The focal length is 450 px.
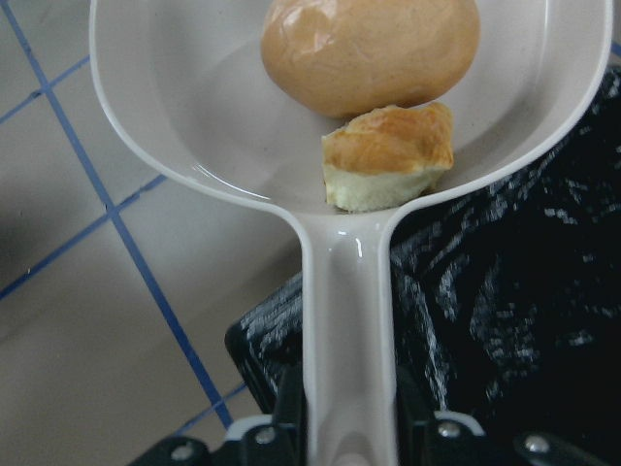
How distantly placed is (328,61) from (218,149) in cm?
7.1

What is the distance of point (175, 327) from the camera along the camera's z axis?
41.9 cm

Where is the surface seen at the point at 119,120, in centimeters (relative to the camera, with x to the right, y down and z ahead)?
(-7.9, -4.6, 18.4)

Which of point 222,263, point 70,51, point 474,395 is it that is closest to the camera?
point 474,395

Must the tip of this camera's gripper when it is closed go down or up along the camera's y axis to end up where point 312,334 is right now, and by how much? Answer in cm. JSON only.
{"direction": "up", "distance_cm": 2.3}

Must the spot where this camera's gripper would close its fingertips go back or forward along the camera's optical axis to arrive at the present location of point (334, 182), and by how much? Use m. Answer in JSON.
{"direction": "forward", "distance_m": 0.041}

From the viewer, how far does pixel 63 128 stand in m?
0.489

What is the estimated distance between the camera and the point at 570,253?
269 millimetres

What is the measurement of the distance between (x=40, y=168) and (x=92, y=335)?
19.4 centimetres

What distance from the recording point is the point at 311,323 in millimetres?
154

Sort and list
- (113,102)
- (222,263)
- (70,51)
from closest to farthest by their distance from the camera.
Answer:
(113,102)
(222,263)
(70,51)

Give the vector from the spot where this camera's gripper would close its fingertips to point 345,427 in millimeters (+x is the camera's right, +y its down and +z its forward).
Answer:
(-1, 6, -13)

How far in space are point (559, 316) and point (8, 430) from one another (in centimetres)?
48.8

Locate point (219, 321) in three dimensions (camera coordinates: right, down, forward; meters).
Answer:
(-0.085, 0.081, 0.413)

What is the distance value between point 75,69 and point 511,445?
0.556 m

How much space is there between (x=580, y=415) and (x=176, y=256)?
0.343 meters

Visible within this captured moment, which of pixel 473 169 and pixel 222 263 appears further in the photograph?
pixel 222 263

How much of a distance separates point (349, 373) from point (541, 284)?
0.558ft

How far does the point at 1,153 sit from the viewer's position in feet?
1.630

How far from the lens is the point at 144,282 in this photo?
433 mm

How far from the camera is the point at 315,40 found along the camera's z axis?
198 mm

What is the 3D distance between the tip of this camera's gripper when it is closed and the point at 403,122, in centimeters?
11.1

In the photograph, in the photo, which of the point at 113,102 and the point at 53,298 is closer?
the point at 113,102

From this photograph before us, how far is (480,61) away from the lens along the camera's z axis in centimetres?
22.5

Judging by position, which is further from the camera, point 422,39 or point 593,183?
point 593,183

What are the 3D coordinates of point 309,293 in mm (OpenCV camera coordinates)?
(-1, 21, 157)

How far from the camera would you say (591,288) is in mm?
264
